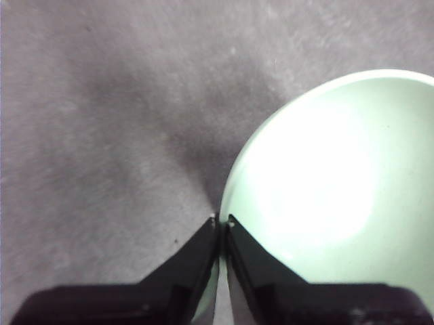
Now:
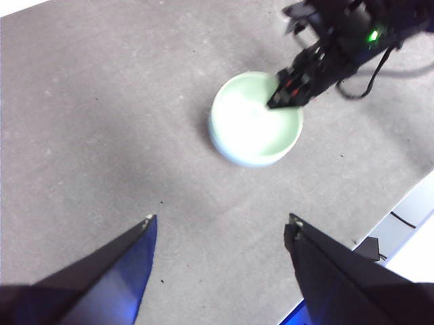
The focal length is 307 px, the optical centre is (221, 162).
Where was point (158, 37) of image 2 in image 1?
out of view
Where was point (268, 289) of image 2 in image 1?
out of view
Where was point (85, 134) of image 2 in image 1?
[60, 92]
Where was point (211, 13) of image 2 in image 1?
out of view
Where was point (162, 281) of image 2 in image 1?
out of view
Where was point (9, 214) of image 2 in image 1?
out of view
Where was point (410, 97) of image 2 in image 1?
out of view
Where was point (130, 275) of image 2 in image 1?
on the gripper
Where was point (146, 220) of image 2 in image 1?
on the gripper
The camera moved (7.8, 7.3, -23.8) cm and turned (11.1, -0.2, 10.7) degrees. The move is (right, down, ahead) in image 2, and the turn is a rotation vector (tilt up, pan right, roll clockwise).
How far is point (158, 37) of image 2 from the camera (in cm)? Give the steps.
Match in image 1: out of view, so can't triangulate
Depth by eye: about 68.2 cm
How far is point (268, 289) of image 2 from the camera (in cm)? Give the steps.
Match in image 1: out of view, so can't triangulate
Depth by eye: about 47.6 cm
